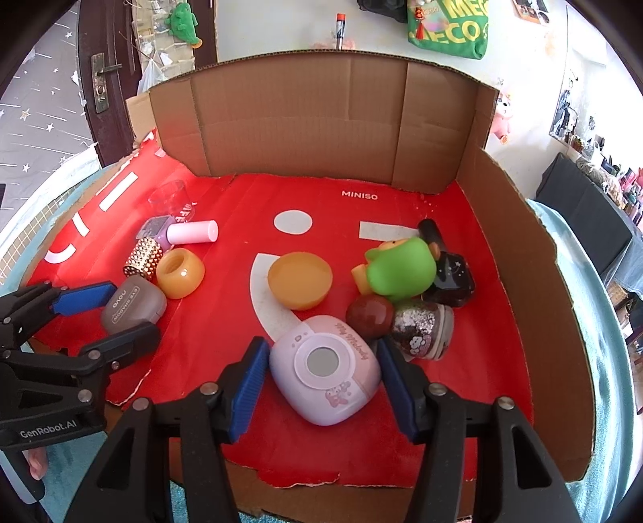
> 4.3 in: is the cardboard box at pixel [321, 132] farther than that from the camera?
yes
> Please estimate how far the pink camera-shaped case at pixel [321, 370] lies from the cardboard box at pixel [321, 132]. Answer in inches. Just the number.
8.3
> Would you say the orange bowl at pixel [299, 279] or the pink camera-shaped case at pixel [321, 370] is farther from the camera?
orange bowl
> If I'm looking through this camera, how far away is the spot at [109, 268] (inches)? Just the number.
6.3
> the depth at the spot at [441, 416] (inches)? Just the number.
2.4
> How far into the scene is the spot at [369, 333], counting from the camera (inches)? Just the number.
4.8
